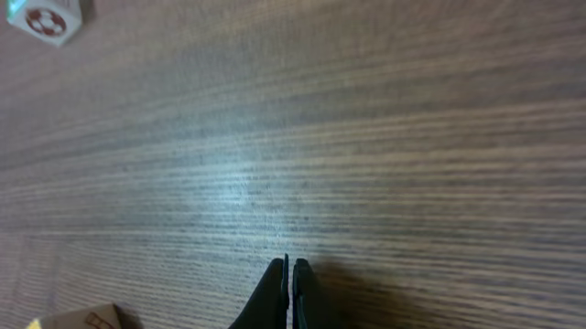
wrist-cam vertical offset from the gripper's centerline to the pale baseball-marked cube at (48, 17) = 78 mm up.
lateral correction for the pale baseball-marked cube at (48, 17) = Left.
the pale baseball-marked cube at (48, 17) forward distance from tips along the gripper's pointing direction = 152 mm.
